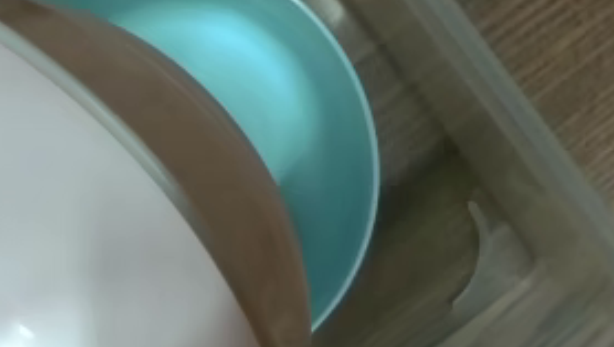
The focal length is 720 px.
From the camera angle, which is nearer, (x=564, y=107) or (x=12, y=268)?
(x=12, y=268)

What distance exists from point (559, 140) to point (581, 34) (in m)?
0.035

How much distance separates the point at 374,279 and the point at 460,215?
3.7 centimetres

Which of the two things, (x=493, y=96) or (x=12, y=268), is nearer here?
(x=12, y=268)

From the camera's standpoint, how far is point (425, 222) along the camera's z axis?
0.244 meters

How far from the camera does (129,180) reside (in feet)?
0.421

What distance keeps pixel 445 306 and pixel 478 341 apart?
0.056 ft

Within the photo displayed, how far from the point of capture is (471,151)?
239mm

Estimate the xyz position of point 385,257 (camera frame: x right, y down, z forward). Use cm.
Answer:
(2.7, 2.8, 24.7)

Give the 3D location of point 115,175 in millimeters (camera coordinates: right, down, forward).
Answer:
(-34, 0, 128)

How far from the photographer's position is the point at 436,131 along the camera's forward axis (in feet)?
0.784

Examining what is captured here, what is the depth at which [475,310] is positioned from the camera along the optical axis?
0.815ft

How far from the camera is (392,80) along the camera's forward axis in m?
0.237

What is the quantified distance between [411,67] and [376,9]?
0.022 metres

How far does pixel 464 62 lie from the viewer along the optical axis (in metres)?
0.235

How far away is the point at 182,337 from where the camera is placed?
0.442ft

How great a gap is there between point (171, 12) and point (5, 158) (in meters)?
0.103

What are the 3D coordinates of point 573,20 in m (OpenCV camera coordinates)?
(0.086, -0.050, 0.230)

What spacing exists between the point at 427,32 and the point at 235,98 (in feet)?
0.219

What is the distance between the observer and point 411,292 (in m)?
0.249
